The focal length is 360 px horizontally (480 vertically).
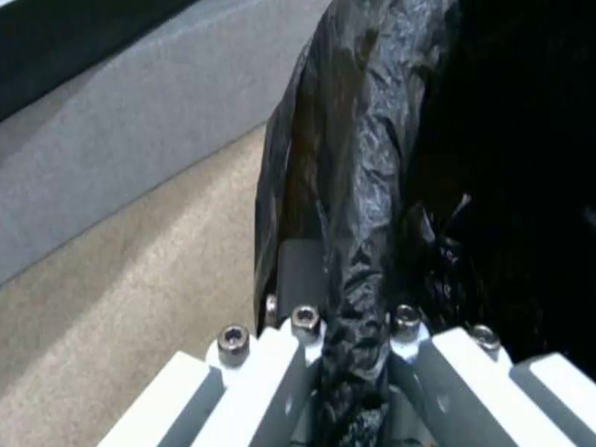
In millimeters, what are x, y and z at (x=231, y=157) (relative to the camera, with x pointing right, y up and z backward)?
(-109, 82, -598)

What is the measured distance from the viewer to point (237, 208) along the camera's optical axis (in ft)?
1.803

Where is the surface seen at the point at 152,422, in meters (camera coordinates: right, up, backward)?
(-0.026, -0.026, -0.063)

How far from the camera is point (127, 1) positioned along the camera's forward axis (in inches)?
15.09

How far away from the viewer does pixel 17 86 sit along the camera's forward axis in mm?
329

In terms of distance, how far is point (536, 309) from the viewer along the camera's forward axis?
0.213 m

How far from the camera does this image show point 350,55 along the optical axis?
10.6cm

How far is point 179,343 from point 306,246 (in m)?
0.385

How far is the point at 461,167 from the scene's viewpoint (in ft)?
0.656

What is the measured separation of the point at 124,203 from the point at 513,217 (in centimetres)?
49.3

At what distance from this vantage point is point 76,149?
0.429m

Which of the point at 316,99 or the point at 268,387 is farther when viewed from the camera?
the point at 316,99

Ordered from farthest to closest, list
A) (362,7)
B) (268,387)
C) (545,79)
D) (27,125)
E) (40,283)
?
(40,283) > (27,125) > (545,79) > (362,7) > (268,387)

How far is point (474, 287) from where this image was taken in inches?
8.44

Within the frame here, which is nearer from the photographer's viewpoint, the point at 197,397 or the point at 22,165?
the point at 197,397

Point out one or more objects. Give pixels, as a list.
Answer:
- black bag (387, 151)

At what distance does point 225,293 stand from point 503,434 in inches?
17.46

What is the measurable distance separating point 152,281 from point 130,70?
201 mm
